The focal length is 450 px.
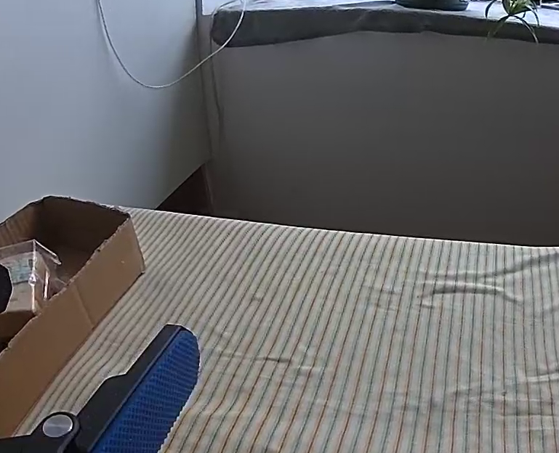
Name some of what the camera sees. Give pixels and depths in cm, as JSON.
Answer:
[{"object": "packet", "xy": [29, 272], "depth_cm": 35.0}]

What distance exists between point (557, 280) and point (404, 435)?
0.744 ft

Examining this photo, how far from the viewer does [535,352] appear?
0.308m

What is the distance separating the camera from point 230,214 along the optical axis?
1.083m

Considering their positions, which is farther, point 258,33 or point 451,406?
point 258,33

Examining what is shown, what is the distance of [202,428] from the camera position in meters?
0.294

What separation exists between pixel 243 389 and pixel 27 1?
523 millimetres

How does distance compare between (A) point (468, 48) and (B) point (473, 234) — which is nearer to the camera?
(A) point (468, 48)

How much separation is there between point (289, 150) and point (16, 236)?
0.592m

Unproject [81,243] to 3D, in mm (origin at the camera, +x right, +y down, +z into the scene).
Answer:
(-235, 22, 492)

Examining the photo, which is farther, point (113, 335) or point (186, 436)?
point (113, 335)

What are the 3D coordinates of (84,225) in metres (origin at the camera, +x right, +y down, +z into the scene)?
(-0.223, 0.001, 0.475)

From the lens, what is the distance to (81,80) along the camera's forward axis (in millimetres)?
595

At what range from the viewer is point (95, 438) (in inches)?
2.83

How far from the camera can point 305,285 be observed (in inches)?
16.36

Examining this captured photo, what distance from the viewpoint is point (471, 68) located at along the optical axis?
69.7 centimetres

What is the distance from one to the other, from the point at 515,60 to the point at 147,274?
0.666 m

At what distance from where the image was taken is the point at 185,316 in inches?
15.66
